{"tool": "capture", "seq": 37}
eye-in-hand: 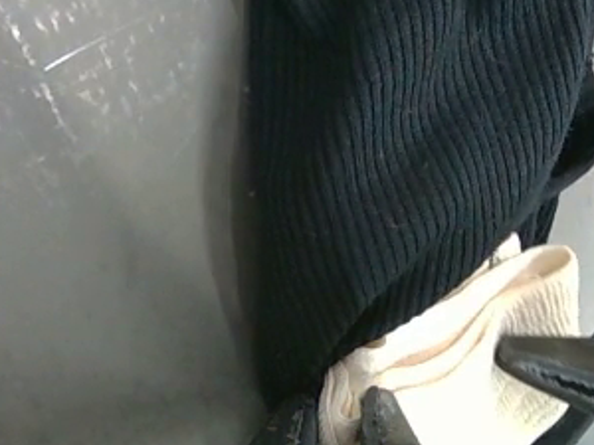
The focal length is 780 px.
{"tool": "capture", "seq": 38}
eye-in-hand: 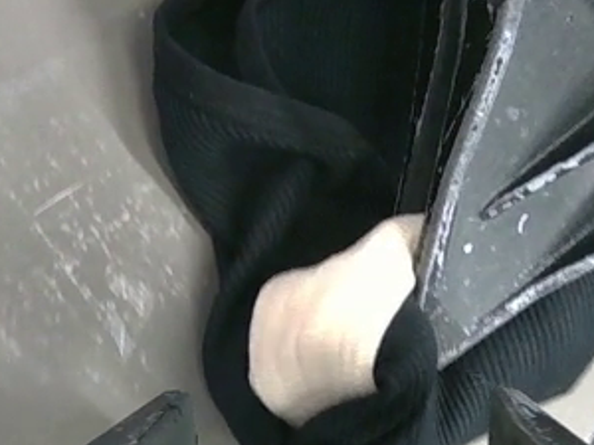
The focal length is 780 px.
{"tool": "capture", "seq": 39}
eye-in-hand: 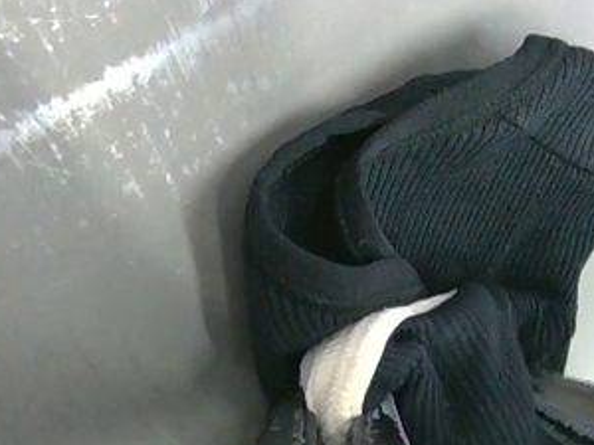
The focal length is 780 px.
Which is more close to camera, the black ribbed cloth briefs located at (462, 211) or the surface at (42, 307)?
The surface at (42, 307)
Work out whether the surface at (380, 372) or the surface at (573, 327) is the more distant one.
The surface at (573, 327)
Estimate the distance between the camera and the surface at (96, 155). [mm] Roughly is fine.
115 mm
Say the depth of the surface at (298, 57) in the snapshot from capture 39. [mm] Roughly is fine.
135 mm
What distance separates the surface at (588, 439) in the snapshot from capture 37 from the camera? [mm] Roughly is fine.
269 mm
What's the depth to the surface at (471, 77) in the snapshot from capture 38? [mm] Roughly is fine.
148 mm
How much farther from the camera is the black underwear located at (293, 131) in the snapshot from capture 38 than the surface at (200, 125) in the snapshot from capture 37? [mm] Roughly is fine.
52 mm
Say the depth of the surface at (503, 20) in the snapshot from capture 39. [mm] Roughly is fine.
168 mm
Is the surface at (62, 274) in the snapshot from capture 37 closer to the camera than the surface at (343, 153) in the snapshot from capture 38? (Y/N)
Y
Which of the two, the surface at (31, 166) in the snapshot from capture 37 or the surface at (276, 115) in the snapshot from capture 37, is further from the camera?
The surface at (276, 115) in the snapshot from capture 37
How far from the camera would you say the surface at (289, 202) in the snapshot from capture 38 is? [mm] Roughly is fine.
172 mm
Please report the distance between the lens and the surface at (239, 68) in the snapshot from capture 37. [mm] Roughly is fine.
120 mm
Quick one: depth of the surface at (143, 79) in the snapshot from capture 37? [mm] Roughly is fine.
110 mm
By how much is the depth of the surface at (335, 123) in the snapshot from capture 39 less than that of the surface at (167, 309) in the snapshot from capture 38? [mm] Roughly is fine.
35 mm
